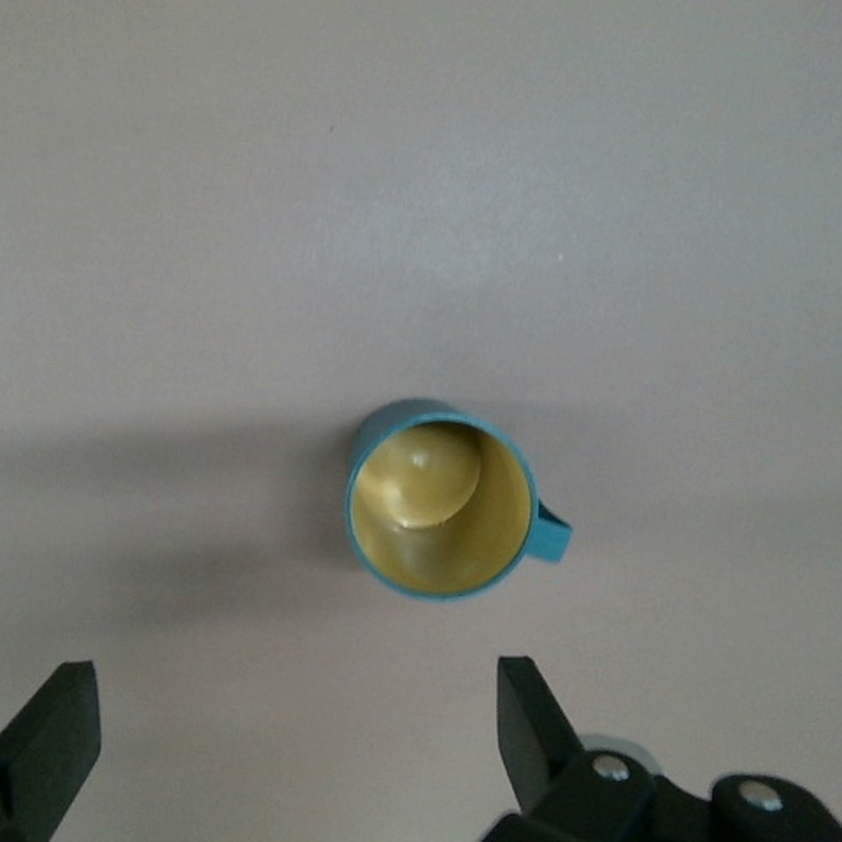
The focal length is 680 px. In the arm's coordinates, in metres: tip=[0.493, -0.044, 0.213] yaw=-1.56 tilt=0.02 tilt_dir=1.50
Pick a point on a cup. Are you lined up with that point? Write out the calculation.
Cup: at (439, 509)
Going straight down, the gripper lands at: (328, 486)
Gap right in the image ≈ 0.062 m
Gap up in the image ≈ -0.013 m
Image right, in the arm's axes = (cos(yaw), sin(yaw)) = (cos(-1.56), sin(-1.56)) = (0.011, -1.000)
Image up, in the arm's axes = (-sin(yaw), cos(yaw)) = (1.000, 0.011)
Move = gap right × image right + gap up × image up = 0.062 × (0.011, -1.000) + (-0.013) × (1.000, 0.011) = (-0.012, -0.062) m
Goal = tip + move = (0.493, -0.044) + (-0.012, -0.062) = (0.481, -0.106) m
Distance to move = √((-0.012)² + (-0.062)²) = 0.063 m
Lined up (within 0.02 m)? 0.063 ≥ 0.02, so no
